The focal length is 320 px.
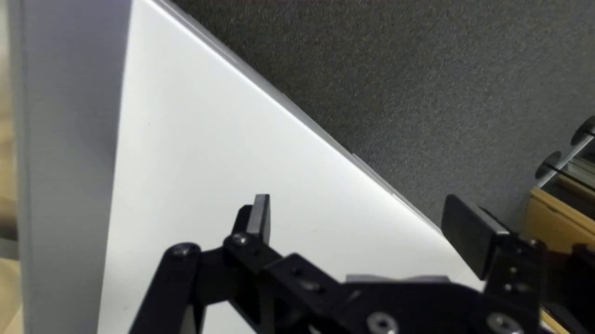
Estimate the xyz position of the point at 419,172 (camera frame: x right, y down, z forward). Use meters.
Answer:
(0.928, 0.046, 2.338)

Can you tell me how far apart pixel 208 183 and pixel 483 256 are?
0.37 meters

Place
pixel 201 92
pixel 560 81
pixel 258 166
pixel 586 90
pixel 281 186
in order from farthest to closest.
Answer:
pixel 586 90 > pixel 560 81 > pixel 281 186 > pixel 258 166 > pixel 201 92

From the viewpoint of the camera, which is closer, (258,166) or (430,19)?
(258,166)

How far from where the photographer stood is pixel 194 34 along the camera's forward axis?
33.7 cm

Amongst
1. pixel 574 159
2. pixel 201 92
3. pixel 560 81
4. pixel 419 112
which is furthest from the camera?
pixel 574 159

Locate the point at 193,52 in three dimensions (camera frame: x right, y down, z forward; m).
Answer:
(-0.108, -0.124, 0.345)

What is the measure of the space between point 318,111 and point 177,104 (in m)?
1.32

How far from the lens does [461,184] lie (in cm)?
275.5

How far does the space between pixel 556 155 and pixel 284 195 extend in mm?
3592

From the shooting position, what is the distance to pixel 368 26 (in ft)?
4.90

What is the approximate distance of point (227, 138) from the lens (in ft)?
1.38

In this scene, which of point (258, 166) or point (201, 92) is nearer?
point (201, 92)

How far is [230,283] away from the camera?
0.11 m

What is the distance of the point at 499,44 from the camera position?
76.25 inches

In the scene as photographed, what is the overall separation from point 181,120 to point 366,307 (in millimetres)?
348

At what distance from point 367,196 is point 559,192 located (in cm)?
334.1

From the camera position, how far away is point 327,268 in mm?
707

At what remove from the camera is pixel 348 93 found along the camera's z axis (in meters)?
1.66

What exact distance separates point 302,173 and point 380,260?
1.369ft

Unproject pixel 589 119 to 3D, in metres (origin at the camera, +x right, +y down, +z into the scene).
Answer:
(2.699, -0.430, 2.902)

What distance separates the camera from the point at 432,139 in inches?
86.08

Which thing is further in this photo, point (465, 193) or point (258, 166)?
point (465, 193)
